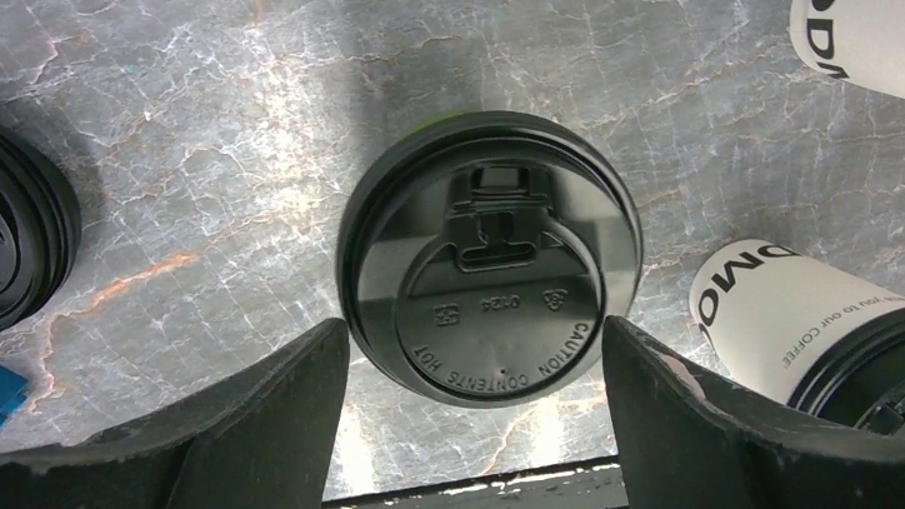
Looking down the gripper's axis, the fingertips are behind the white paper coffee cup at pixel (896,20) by 0.10 m.
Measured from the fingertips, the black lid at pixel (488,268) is 0.02 m away.
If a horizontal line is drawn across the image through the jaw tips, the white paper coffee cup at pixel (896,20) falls above it.
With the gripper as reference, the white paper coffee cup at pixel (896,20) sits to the right.
